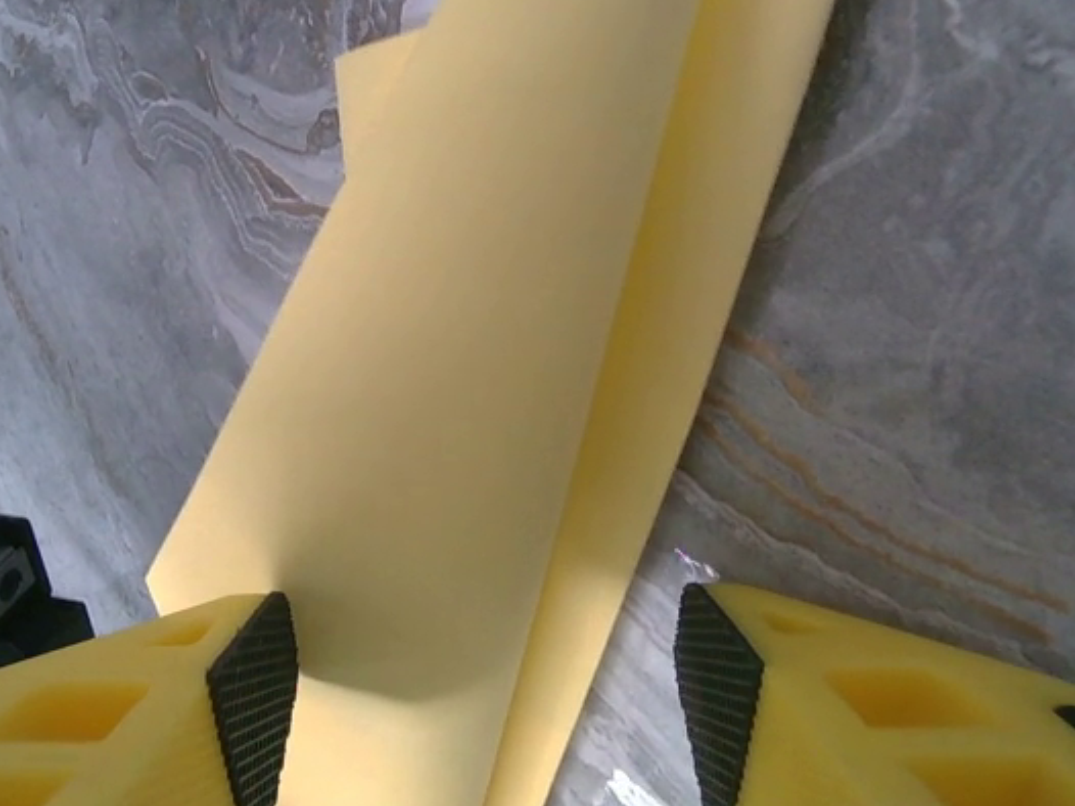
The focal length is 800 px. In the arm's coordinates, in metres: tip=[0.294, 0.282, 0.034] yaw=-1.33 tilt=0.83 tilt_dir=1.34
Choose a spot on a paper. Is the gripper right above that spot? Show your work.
Paper: pixel (495, 303)
Spot straight below the gripper: (495, 621)
Error right in the picture: about 0.005 m
Error up in the picture: about 0.038 m
Picture right, in the arm's axes = (cos(yaw), sin(yaw)) = (cos(-1.33), sin(-1.33)) = (0.238, -0.971)
Picture up, in the arm's axes = (-sin(yaw), cos(yaw)) = (0.971, 0.238)
Move = error right * picture right + error up * picture up = 0.005 * (0.238, -0.971) + 0.038 * (0.971, 0.238) = (0.038, 0.004) m
Target = tip + move = (0.294, 0.282) + (0.038, 0.004) = (0.332, 0.286) m
Length of the move = sqrt(0.038^2 + 0.004^2) = 0.038 m
Lined up (within 0.02 m)? 0.038 >= 0.02, so no
